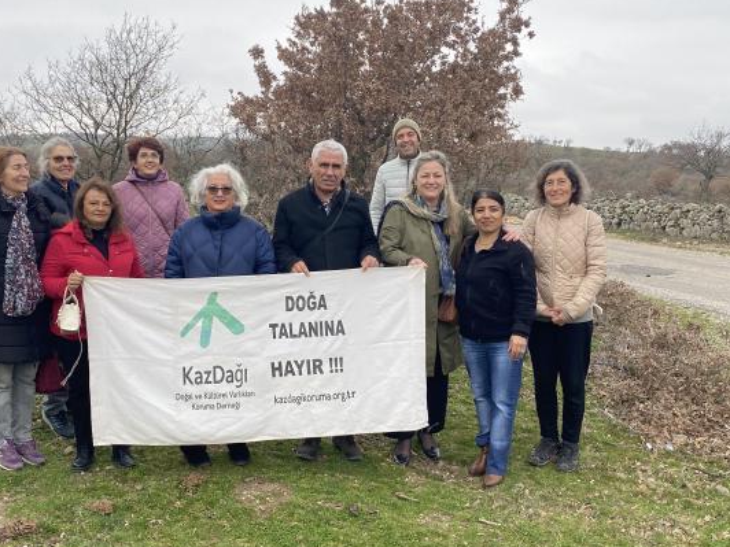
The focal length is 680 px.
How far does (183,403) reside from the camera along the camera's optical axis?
4844mm

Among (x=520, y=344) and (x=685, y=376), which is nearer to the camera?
(x=520, y=344)

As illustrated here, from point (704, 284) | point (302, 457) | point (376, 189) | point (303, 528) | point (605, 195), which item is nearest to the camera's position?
point (303, 528)

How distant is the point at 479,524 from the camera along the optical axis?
179 inches

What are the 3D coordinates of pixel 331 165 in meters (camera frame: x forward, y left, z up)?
(4.89, 0.25, 0.78)

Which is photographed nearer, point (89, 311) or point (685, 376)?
point (89, 311)

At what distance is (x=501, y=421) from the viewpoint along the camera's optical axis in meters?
5.11

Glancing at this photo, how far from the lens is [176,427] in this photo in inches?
190

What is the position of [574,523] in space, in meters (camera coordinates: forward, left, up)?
(4.70, -1.36, -1.65)

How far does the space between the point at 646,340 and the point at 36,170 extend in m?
7.12

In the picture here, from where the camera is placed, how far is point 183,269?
491 cm

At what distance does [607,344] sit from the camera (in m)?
9.10

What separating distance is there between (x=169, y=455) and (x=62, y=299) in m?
1.58

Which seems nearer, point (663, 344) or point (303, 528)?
point (303, 528)

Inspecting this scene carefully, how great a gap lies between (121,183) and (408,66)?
606 centimetres

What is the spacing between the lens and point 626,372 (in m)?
8.01

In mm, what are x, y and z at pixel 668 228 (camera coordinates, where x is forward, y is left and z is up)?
(25625, -10678, 1625)

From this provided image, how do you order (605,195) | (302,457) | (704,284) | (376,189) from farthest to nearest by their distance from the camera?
1. (605,195)
2. (704,284)
3. (376,189)
4. (302,457)

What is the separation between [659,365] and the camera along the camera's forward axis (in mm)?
7647

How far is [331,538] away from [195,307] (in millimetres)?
1819

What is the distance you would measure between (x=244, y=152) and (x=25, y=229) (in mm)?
11047

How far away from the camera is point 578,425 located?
5.58 metres

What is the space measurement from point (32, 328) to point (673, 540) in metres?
4.48
